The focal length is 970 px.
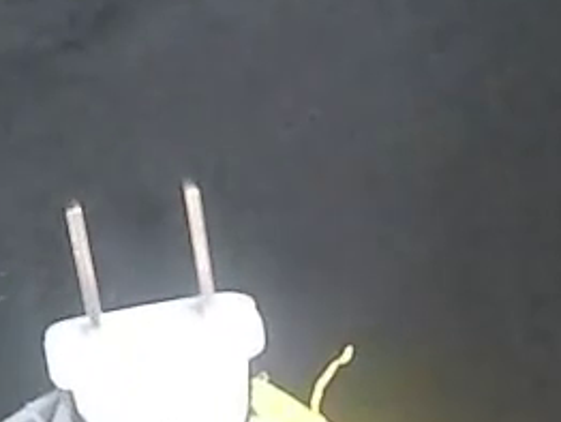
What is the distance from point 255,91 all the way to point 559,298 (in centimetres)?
5.3

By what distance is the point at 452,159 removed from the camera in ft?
0.420

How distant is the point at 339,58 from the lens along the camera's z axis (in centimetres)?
12.1

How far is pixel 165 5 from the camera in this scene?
4.48 inches

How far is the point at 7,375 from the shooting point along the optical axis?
0.120 metres

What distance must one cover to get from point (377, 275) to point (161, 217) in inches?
1.18

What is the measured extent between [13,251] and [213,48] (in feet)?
0.112

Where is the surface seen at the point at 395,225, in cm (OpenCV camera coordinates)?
(1.5, 0.2, 12.9)

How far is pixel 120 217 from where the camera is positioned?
0.120 m

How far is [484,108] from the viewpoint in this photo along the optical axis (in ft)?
0.418

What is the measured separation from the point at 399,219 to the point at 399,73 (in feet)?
0.061

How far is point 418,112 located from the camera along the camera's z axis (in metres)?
0.125

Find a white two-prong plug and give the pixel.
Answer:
(155, 365)

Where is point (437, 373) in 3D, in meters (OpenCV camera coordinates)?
(0.022, 0.023, 0.137)

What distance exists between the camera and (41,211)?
0.386 ft
